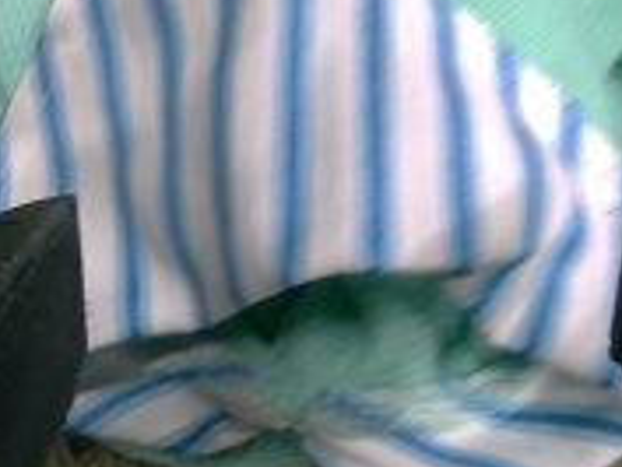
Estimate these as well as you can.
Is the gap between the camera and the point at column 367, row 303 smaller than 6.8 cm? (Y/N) N
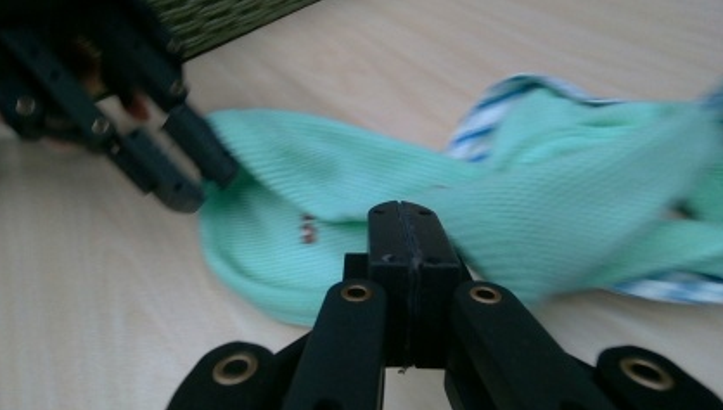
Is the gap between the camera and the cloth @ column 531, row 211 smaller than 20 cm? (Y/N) Y
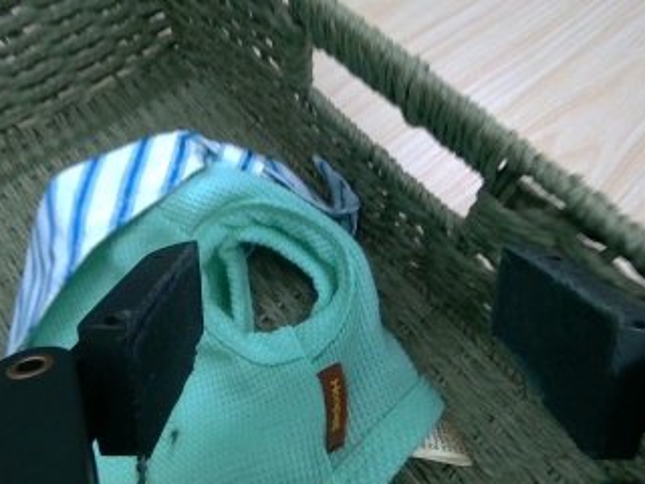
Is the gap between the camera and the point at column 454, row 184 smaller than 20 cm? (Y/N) N
